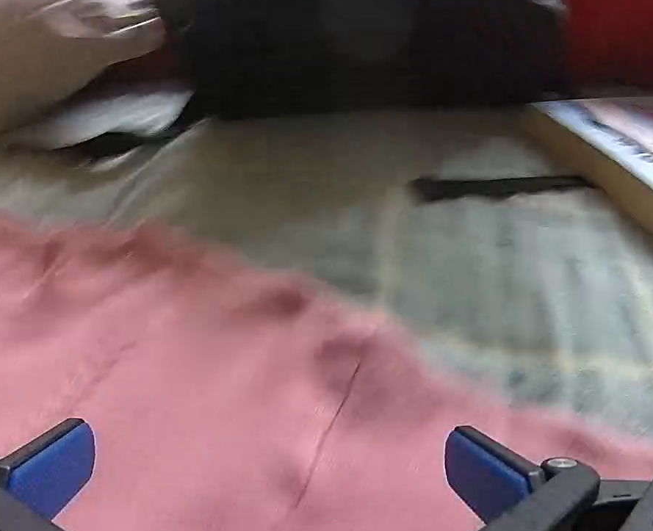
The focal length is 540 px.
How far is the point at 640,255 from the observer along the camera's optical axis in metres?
0.287

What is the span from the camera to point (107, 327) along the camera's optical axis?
242 mm

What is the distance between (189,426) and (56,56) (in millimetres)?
451

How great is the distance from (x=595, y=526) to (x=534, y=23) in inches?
16.59

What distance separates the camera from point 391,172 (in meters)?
0.361

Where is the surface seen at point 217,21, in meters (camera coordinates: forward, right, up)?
(0.361, -0.074, 0.177)

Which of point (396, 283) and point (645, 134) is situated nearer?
point (396, 283)

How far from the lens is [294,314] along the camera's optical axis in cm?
25.1

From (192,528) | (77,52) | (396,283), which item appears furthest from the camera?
(77,52)

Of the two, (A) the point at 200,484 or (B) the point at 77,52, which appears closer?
(A) the point at 200,484

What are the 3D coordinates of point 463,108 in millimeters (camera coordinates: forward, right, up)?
(445, 119, 134)

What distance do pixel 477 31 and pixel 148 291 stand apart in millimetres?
312

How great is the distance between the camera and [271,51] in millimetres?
394

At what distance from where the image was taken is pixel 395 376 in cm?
22.3

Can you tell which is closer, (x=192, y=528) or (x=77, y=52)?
(x=192, y=528)

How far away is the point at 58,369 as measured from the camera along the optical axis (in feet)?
0.732

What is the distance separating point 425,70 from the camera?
42.9 cm

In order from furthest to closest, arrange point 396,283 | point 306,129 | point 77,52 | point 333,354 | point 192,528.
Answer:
point 77,52
point 306,129
point 396,283
point 333,354
point 192,528

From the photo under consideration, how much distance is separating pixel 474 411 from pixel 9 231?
0.325 meters

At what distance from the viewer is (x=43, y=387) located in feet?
0.703

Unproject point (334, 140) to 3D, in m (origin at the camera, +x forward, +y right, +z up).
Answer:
(0.399, 0.007, 0.093)

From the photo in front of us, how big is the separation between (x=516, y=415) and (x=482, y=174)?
198 mm

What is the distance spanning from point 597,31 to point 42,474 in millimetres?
622
